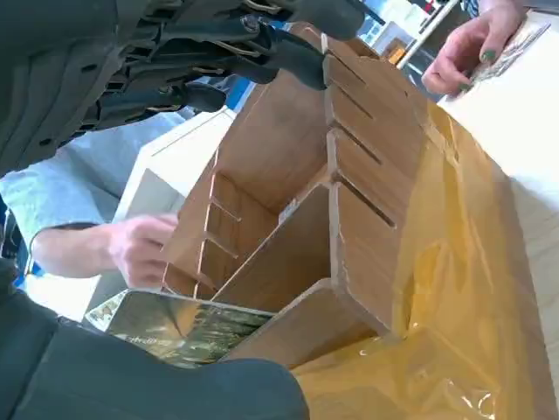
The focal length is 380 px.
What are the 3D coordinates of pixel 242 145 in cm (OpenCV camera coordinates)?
(-2.5, -4.2, 24.8)

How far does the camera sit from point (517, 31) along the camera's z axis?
0.41 m

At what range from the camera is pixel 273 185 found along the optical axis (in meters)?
0.26

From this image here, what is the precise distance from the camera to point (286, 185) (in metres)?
0.26

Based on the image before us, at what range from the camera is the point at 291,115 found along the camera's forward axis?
0.23 meters

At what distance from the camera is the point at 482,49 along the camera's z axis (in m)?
0.41

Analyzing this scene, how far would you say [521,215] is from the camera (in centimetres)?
18.0

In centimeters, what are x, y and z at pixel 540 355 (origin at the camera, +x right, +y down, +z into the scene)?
(8.1, 4.6, 11.7)

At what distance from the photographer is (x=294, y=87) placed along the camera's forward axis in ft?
0.72

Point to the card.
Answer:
[182, 323]

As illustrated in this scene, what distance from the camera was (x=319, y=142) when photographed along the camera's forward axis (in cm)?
23.8
